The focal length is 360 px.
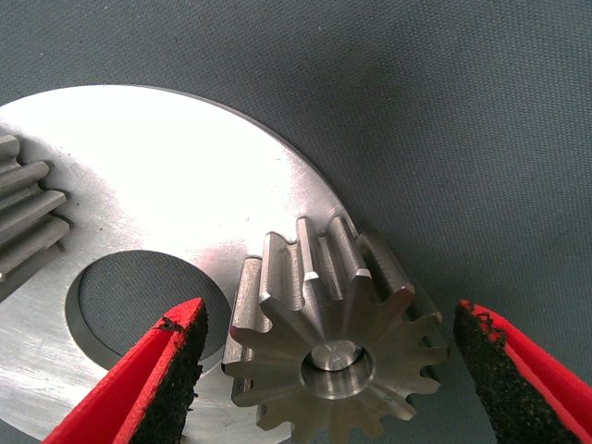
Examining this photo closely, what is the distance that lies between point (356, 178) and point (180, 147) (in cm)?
4.9

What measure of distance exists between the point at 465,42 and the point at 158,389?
108 mm

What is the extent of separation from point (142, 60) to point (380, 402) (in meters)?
0.105

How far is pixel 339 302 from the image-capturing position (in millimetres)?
74

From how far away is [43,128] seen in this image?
0.286 ft

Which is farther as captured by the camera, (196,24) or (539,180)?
(539,180)

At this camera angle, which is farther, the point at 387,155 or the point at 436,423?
the point at 436,423

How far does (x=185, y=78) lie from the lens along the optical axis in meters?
0.091

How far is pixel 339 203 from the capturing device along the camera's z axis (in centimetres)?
10.0

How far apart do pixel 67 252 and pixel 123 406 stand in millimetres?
56

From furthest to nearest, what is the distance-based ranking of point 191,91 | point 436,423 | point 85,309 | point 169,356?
point 436,423 → point 85,309 → point 191,91 → point 169,356

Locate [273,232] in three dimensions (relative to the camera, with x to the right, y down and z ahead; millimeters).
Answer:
(-8, 4, 101)

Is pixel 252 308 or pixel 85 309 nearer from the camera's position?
pixel 252 308

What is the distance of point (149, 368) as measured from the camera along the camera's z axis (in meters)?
0.070

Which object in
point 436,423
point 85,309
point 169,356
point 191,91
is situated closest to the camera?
point 169,356

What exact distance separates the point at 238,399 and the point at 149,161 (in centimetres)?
6.3

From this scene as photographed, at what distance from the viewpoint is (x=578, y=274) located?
12.3cm

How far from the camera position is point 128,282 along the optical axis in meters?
0.114

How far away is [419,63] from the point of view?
0.093m

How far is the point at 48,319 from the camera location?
0.359ft

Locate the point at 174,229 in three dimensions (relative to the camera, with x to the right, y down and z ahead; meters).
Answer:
(-0.036, 0.004, 0.099)

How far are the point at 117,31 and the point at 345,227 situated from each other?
75 mm

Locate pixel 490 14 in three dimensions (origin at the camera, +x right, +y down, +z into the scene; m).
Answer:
(0.048, -0.052, 0.089)
